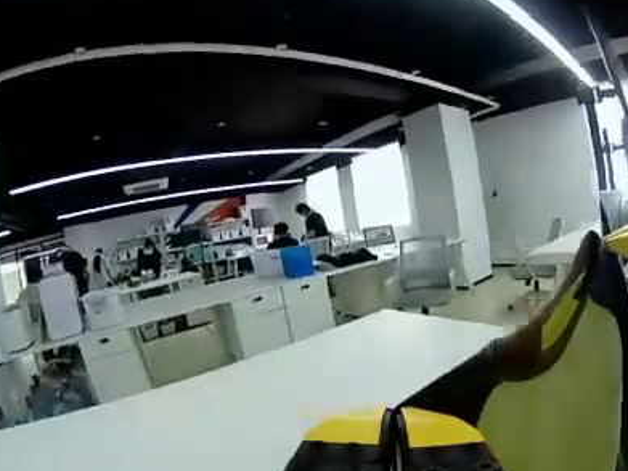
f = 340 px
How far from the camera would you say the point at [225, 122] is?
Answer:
Seen from the camera, the point at [225, 122] lies at a depth of 4.19 meters.
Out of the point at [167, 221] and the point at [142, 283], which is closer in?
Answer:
Of the point at [167, 221] and the point at [142, 283], nearest the camera position is the point at [142, 283].
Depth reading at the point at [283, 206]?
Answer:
From the viewpoint of this photo, the point at [283, 206] is 6.11 meters away.
